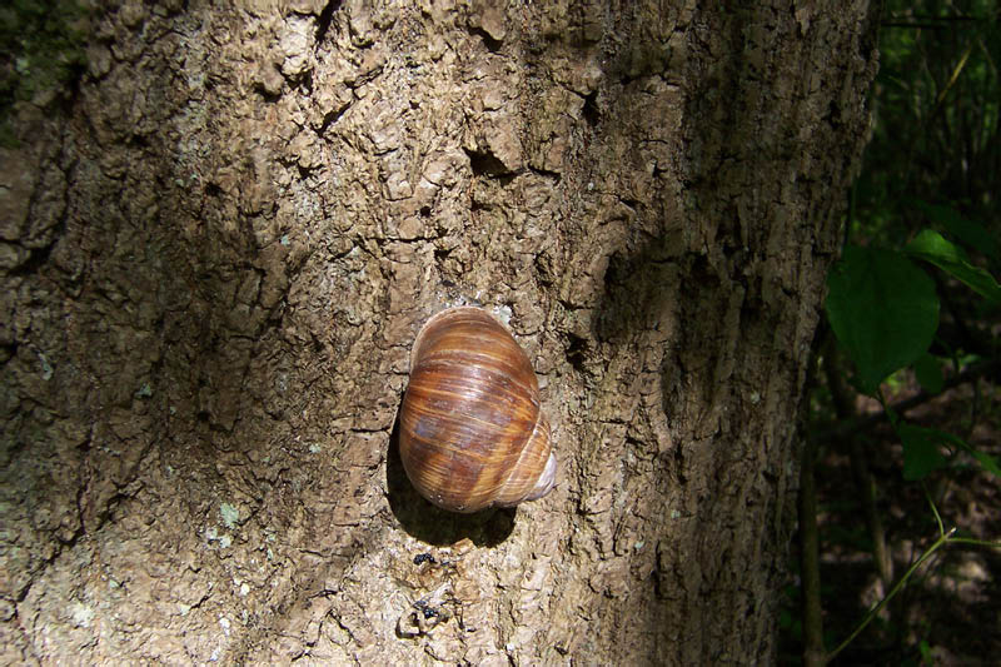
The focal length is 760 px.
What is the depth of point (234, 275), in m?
0.148
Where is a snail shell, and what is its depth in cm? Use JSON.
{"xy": [474, 417], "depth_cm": 15.7}
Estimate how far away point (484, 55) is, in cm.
15.5
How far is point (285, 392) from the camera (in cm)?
15.6
